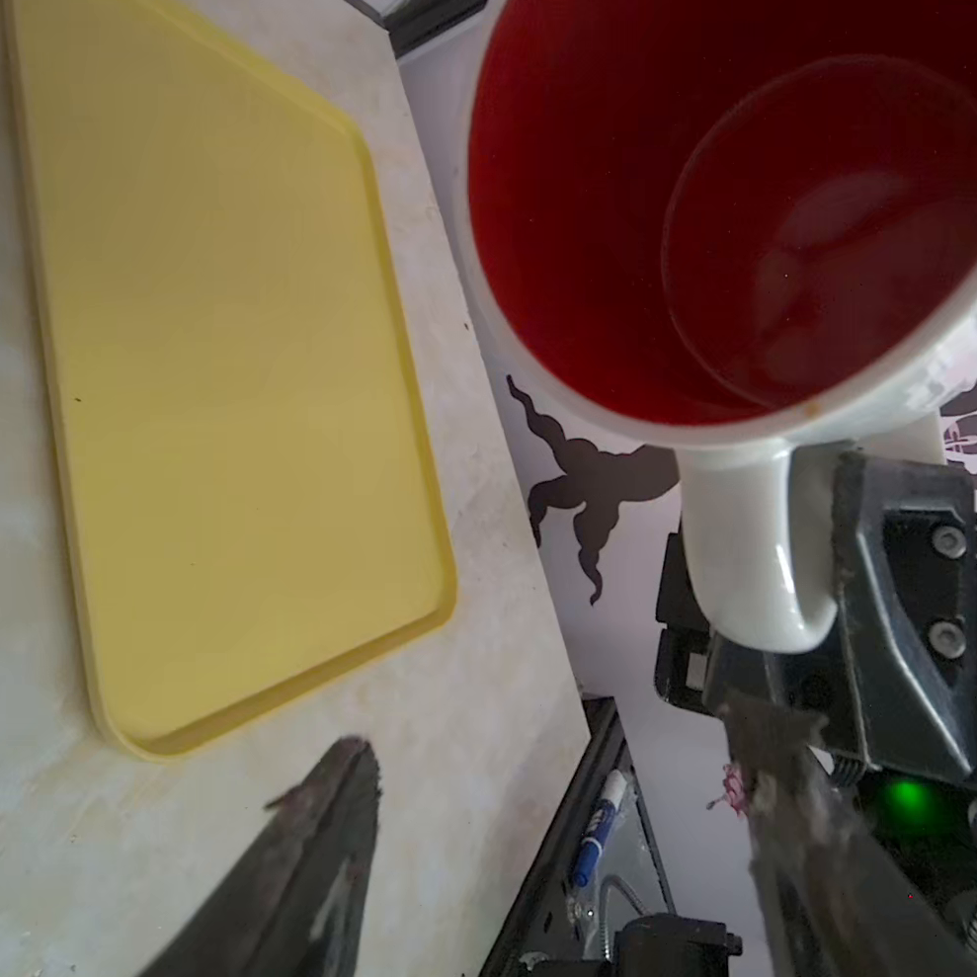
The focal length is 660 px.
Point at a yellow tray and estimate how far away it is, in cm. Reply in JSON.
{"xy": [243, 446], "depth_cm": 36.2}
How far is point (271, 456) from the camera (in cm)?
37.9
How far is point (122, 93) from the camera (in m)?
0.350
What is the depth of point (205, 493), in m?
0.333
